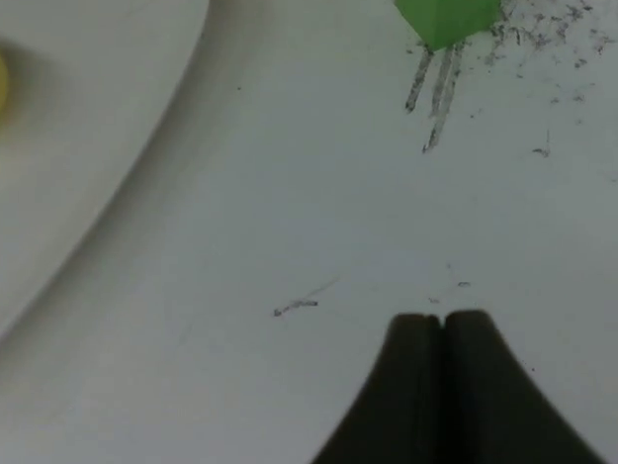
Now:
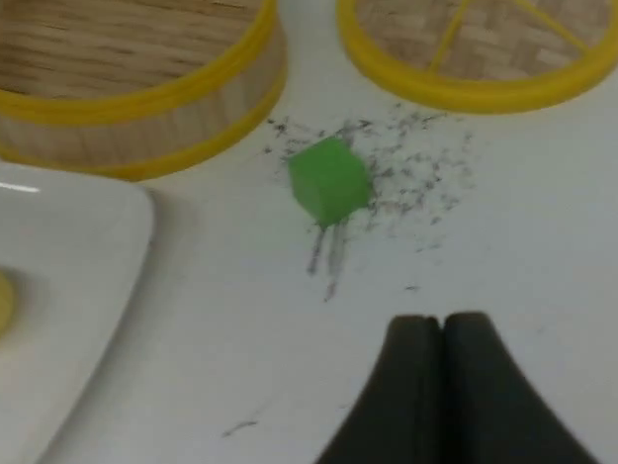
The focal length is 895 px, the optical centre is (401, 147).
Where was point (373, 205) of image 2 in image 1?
[498, 30]
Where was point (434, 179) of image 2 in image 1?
[583, 7]
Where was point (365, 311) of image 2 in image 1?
[474, 176]
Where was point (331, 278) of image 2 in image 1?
[435, 121]
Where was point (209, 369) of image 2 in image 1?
[263, 220]
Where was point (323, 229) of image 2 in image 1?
[430, 52]
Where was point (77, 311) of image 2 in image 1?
[95, 114]
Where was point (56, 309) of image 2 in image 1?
[68, 107]
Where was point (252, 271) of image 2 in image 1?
[331, 95]
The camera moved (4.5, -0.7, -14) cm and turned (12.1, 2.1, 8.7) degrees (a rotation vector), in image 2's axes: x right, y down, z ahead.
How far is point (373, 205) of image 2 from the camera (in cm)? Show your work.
In image 1: (498, 30)
Lens distortion: small
Without the rotation = (498, 30) rotated by (-12.1, -2.1, -8.7) degrees = (460, 208)
Parallax in x = 460 − 373 = 87 px
Pixels from centre = 460 − 401 = 59 px
Depth = (focal length × move right − pixels from centre × move ahead) / parallax = (895 × 4.5 − 59 × (-14)) / 87 = (4027.5 − (-826)) / 87 = 4853.5 / 87 = 55.8 cm
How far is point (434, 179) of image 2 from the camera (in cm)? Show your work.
In image 1: (583, 7)
Lens distortion: small
Without the rotation = (583, 7) rotated by (-12.1, -2.1, -8.7) degrees = (538, 174)
Parallax in x = 538 − 434 = 104 px
Pixels from centre = 538 − 401 = 137 px
Depth = (focal length × move right − pixels from centre × move ahead) / parallax = (895 × 4.5 − 137 × (-14)) / 104 = (4027.5 − (-1918)) / 104 = 5945.5 / 104 = 57.2 cm
